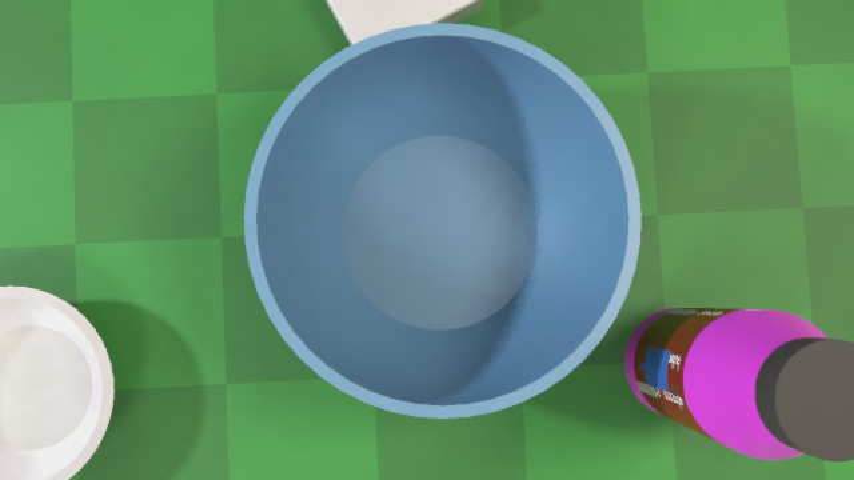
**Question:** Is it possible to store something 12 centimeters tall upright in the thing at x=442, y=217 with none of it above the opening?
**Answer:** No.

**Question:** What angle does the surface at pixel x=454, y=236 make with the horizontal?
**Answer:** 0 deg.

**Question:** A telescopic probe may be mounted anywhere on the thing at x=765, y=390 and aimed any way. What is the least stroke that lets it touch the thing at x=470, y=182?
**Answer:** 2 centimeters.

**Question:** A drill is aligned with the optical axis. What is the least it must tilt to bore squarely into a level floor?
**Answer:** 4 deg.

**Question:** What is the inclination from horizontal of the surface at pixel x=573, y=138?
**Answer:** 73 deg.

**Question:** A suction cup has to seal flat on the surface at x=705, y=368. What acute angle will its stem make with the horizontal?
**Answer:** 18 deg.

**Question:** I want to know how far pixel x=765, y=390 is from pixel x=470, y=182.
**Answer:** 15 centimeters.

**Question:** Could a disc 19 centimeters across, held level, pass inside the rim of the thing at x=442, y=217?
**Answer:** No.

